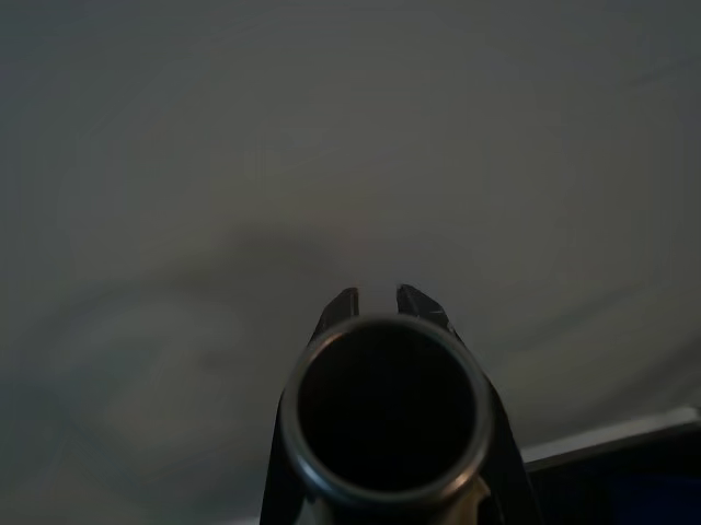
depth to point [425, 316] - 83 mm
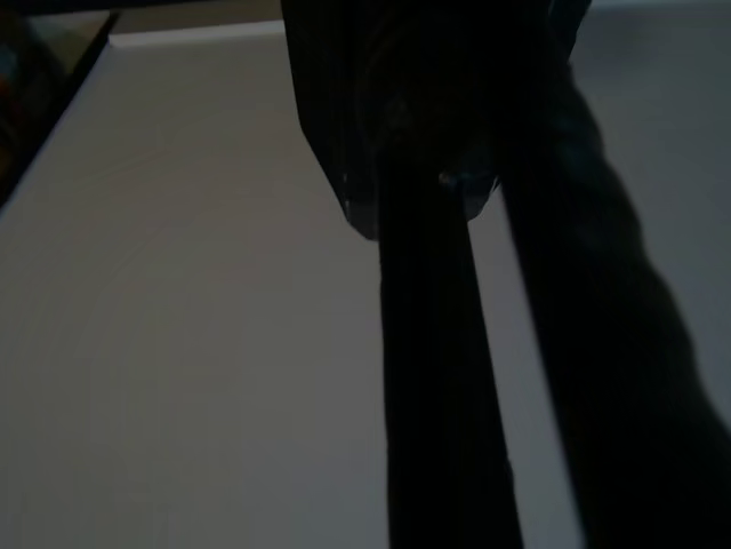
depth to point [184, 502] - 373 mm
